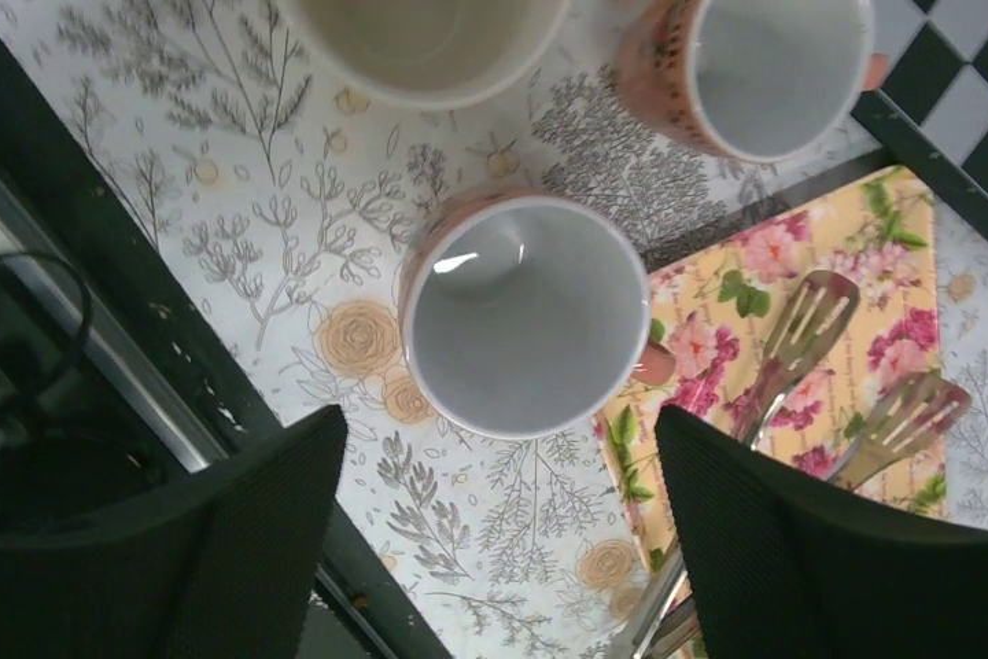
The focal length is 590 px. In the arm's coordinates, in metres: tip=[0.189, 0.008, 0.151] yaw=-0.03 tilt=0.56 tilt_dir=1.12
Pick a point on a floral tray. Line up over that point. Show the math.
Floral tray: pixel (858, 234)
Where the gripper would land: (432, 272)
Gap right in the picture ~ 0.234 m
Gap up in the picture ~ 0.010 m
Picture right, in the arm's axes = (cos(yaw), sin(yaw)) = (cos(-0.03), sin(-0.03)) = (1.000, -0.030)
Picture up, in the arm's axes = (-sin(yaw), cos(yaw)) = (0.030, 1.000)
Move = gap right * picture right + gap up * picture up = 0.234 * (1.000, -0.030) + 0.010 * (0.030, 1.000) = (0.234, 0.003) m
Goal = tip + move = (0.189, 0.008) + (0.234, 0.003) = (0.423, 0.011) m
Distance to move = sqrt(0.234**2 + 0.003**2) = 0.234 m
Lined up before moving (within 0.02 m)? 0.234 >= 0.02, so no
